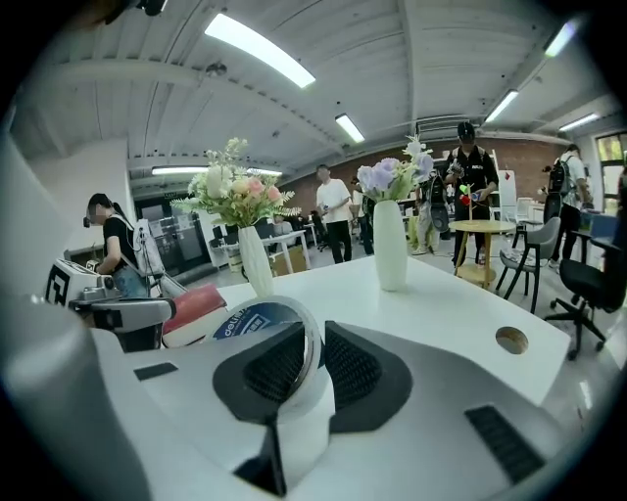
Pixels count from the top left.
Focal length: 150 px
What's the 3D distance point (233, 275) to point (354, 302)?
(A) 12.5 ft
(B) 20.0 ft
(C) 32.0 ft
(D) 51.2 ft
(A) 12.5 ft
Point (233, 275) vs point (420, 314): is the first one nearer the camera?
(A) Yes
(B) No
(B) No
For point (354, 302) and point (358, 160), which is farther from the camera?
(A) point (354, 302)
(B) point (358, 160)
(B) point (358, 160)
